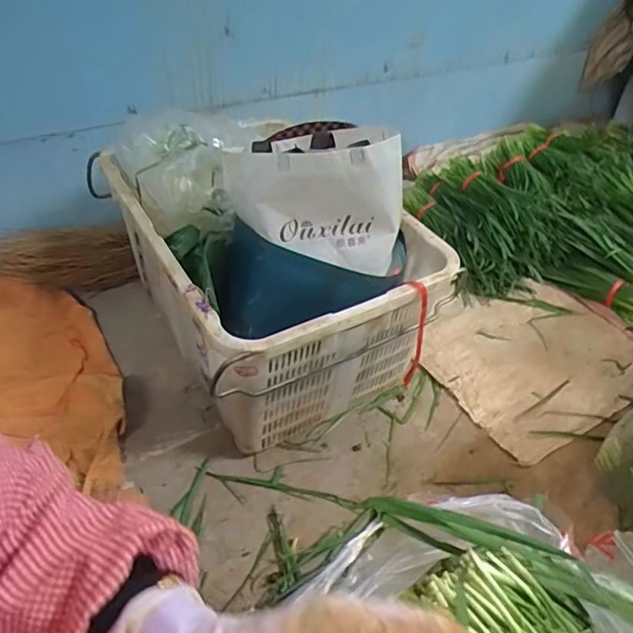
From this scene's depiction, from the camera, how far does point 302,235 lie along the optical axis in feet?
2.877

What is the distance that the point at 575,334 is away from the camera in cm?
136.2

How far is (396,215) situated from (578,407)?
651mm

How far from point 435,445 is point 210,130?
89.5cm

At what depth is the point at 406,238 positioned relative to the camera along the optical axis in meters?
1.031

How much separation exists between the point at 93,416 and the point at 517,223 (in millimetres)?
1183

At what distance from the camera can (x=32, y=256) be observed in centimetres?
121.7

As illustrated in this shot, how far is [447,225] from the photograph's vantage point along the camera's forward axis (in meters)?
1.514

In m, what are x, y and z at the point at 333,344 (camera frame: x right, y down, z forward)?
(0.029, 0.047, 0.894)

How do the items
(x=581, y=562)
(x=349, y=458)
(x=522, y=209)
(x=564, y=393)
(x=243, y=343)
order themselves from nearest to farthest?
1. (x=581, y=562)
2. (x=243, y=343)
3. (x=349, y=458)
4. (x=564, y=393)
5. (x=522, y=209)

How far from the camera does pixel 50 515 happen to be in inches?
13.45

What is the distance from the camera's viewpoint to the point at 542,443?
1.105m

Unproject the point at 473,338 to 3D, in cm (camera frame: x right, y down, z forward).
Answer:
(38.4, 5.4, 131.2)

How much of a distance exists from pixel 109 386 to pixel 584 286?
1218 millimetres

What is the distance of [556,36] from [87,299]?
190.7cm

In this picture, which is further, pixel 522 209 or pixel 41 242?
pixel 522 209

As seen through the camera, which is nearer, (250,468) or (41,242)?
(250,468)

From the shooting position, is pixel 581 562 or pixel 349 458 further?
pixel 349 458

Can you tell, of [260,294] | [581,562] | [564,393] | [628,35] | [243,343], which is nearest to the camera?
[581,562]

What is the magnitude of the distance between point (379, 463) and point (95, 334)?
719mm

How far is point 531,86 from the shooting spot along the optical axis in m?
2.117

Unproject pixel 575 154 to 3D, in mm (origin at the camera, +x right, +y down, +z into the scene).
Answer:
(854, -534, 1773)

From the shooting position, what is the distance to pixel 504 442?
1.092 metres
